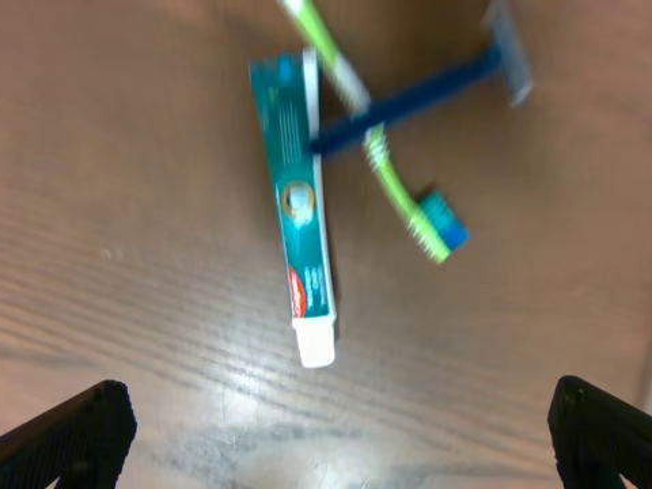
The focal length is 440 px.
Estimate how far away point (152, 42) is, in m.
0.218
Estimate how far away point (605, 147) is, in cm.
22.4
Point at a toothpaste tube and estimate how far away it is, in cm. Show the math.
Position in the image: (283, 76)
Edges: (282, 56), (305, 365)
Size in pixels = √((305 - 282)² + (365 - 56)²) = 310 px
Real size ≈ 15.4 cm
Depth = focal length · real size / size in pixels = 440 · 15.4 / 310 = 21.9 cm
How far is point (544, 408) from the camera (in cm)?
23.3
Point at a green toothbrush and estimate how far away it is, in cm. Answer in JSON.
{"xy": [433, 243], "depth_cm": 21.8}
